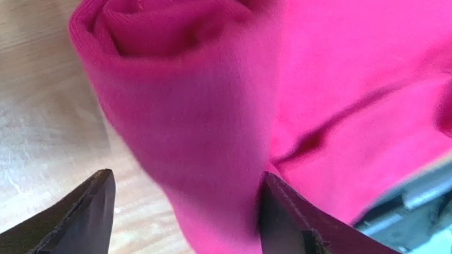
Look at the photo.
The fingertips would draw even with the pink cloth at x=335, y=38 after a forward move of 51 millimeters.
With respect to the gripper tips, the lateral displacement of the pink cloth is 56 millimeters to the right.
